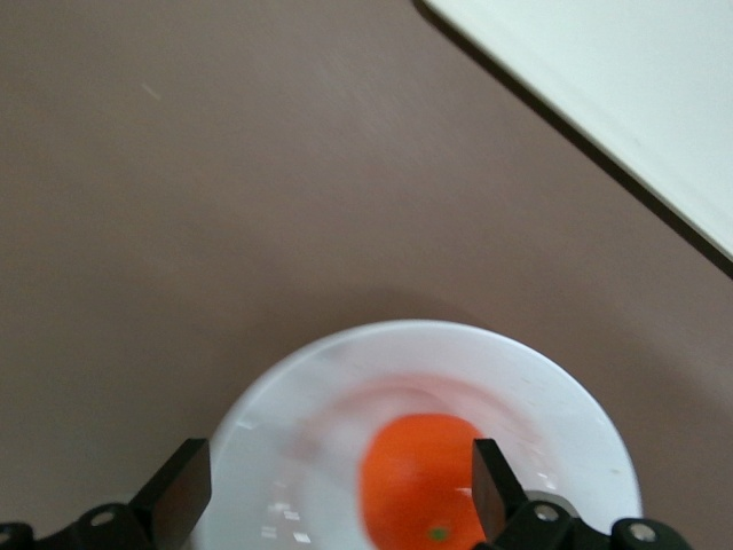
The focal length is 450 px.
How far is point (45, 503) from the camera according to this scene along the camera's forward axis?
0.868 feet

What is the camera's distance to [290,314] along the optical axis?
9.69 inches

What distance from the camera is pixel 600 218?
0.765 feet

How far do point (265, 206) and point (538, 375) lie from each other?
0.166 meters

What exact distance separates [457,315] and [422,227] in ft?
0.170

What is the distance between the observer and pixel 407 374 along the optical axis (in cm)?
22.3

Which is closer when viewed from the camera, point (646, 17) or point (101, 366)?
point (646, 17)

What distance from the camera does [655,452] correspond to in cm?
24.7

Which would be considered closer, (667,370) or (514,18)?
(514,18)

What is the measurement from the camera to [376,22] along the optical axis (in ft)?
0.744

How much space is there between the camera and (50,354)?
0.253 meters

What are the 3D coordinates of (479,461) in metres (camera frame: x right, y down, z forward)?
(0.034, 0.056, 0.137)

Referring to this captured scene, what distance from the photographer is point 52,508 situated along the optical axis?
0.868ft

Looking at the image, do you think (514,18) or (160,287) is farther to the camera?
(160,287)

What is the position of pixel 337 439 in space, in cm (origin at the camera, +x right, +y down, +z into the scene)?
(-1.7, 8.3, 23.0)

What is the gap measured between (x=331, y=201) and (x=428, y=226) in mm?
54

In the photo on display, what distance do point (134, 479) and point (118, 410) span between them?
0.043 m

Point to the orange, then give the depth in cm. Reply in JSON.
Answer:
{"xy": [419, 479], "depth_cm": 22.5}
